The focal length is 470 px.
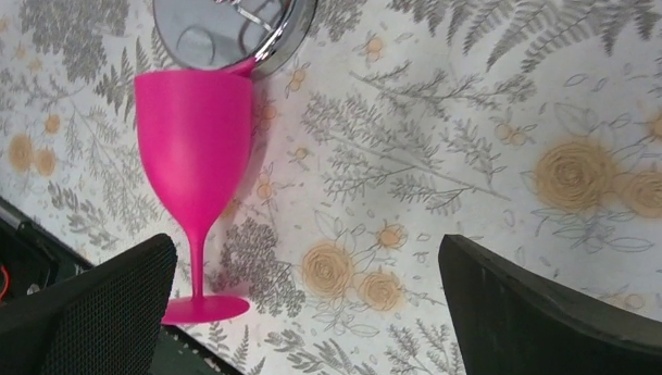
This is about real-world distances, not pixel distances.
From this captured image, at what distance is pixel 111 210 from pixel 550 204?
36.0 centimetres

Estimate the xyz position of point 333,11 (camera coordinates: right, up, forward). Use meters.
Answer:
(0.001, 0.128, 0.343)

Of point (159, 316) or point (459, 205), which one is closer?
point (159, 316)

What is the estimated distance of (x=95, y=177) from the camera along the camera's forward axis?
16.96 inches

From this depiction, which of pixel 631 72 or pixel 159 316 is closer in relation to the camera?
pixel 159 316

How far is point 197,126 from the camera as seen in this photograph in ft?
0.999

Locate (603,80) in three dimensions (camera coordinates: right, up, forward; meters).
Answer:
(0.159, 0.062, 0.280)

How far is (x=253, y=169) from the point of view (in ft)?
1.203

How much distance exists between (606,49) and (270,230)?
250 millimetres

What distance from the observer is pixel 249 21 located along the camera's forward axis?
354 millimetres

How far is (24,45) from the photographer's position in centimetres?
47.1

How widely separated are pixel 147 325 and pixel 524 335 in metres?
0.093

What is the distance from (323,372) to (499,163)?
0.631 ft

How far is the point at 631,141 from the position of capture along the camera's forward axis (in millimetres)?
274

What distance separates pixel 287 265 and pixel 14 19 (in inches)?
15.84

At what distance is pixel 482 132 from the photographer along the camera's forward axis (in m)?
0.304

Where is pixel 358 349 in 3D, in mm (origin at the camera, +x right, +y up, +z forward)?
(19, -115, 334)

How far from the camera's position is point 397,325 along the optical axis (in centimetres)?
32.3

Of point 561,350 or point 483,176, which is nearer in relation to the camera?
point 561,350

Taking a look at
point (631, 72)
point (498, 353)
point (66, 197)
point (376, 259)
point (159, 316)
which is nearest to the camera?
point (498, 353)

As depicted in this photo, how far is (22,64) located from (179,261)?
0.284 metres

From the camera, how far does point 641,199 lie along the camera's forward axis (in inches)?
10.72

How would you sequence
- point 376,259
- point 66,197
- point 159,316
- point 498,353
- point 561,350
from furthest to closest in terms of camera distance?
point 66,197 → point 376,259 → point 159,316 → point 498,353 → point 561,350
